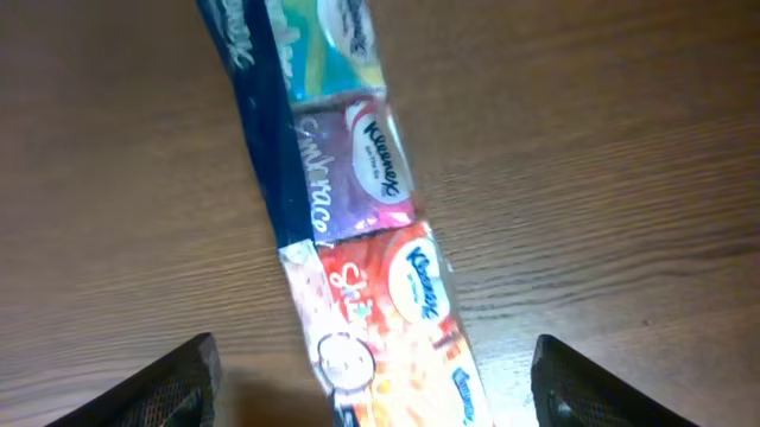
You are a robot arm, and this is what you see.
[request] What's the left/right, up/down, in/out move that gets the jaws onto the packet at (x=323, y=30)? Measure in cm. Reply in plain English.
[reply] The hand-frame displacement from the fingertips to the packet at (x=323, y=30) is 2.0cm left, 7.4cm up and 8.6cm forward.
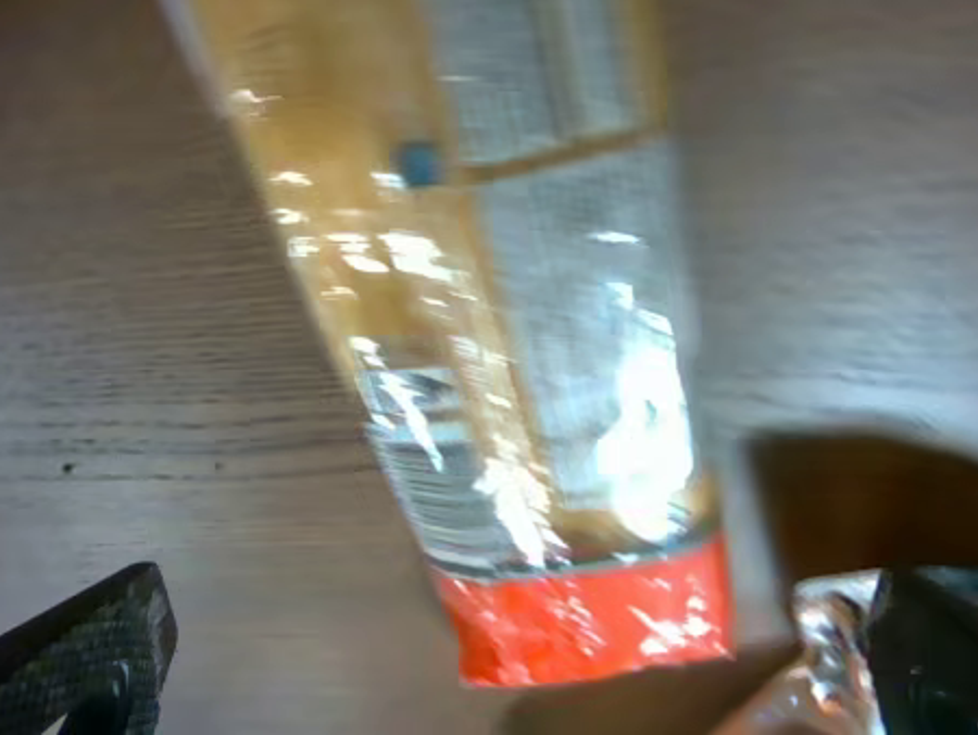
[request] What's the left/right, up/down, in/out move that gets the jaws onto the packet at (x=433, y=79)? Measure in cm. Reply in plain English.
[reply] The hand-frame displacement from the fingertips to the packet at (x=433, y=79) is 1.6cm left, 6.2cm up and 6.0cm forward.
